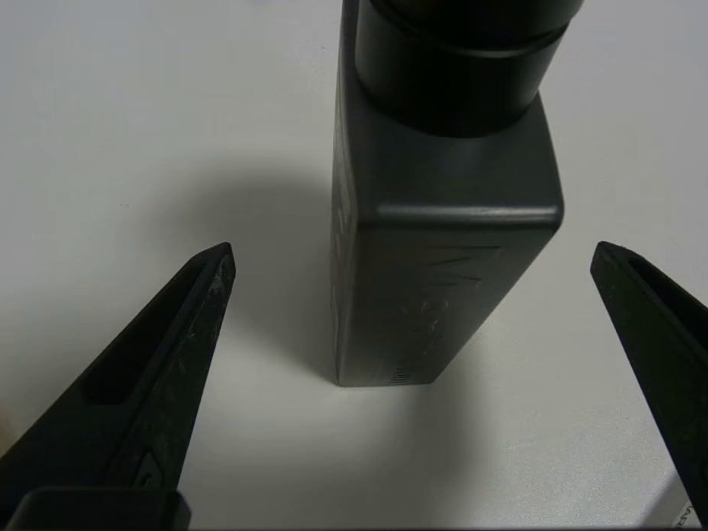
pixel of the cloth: no cloth in view
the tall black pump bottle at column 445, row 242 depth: 8.2 cm
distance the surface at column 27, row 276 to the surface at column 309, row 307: 10.2 cm
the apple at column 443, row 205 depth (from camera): apple not found
